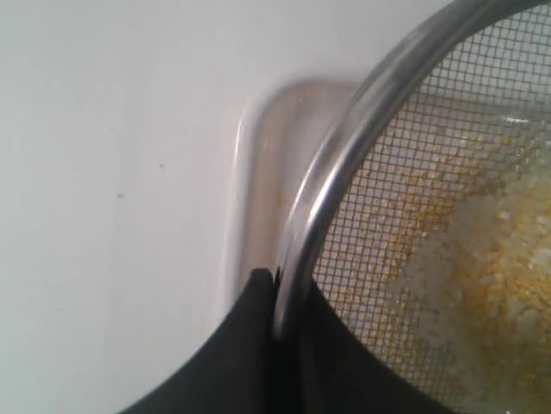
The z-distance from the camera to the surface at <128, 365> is 17.0 cm.
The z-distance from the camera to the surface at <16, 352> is 15.9 cm.
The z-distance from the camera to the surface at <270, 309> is 9.3 cm.
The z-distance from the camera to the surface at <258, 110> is 16.6 cm.
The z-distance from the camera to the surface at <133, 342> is 16.9 cm.
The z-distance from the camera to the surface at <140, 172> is 16.4 cm.
